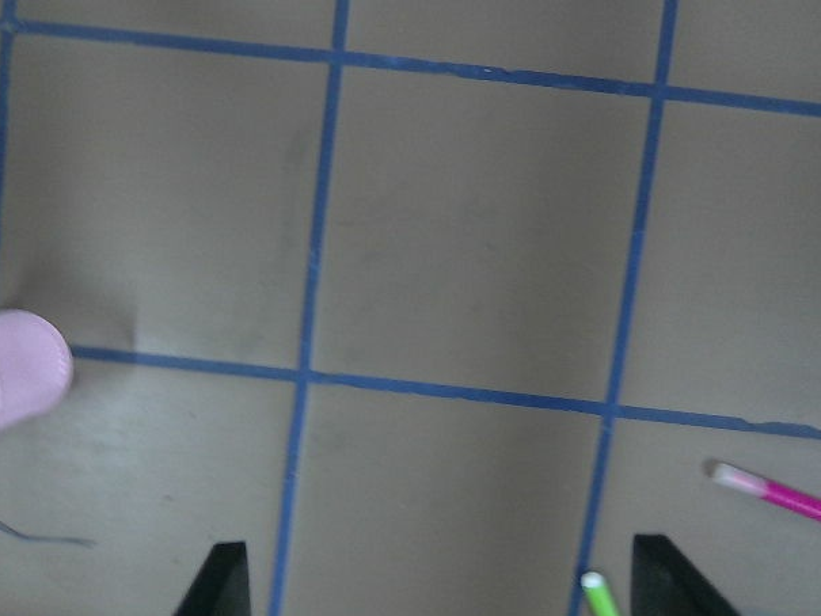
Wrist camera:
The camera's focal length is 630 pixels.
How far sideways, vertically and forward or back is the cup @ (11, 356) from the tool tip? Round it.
Should be 10 inches to the left, 0 inches up and 10 inches forward.
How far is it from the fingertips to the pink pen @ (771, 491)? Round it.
Estimated at 17 inches.
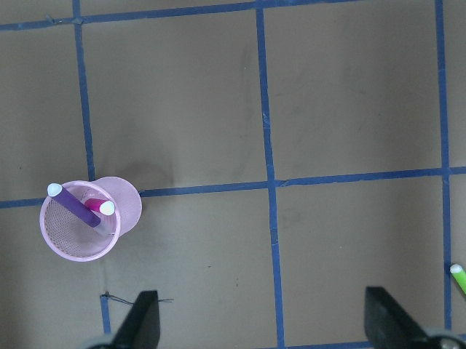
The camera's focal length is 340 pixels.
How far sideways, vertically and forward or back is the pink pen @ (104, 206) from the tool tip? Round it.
Should be 6 inches to the left, 0 inches up and 8 inches forward.
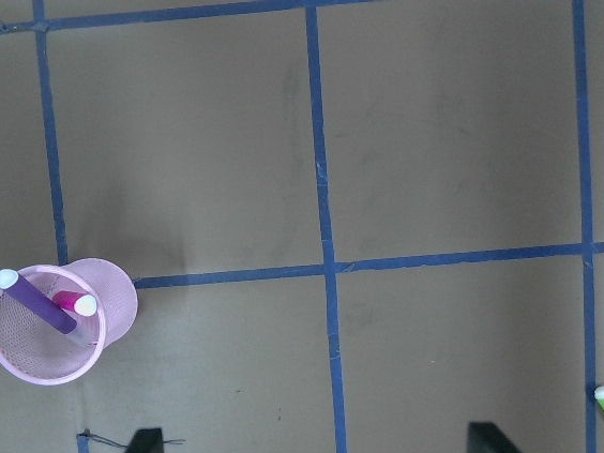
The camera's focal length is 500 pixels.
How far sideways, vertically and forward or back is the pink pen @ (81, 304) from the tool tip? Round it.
Should be 6 inches to the left, 0 inches up and 8 inches forward.
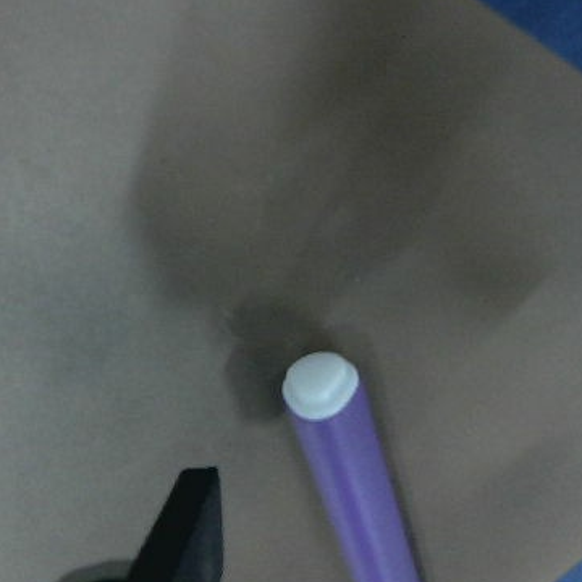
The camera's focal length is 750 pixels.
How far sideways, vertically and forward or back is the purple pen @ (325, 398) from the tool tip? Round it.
Should be 1 inch to the left, 1 inch up and 0 inches back.
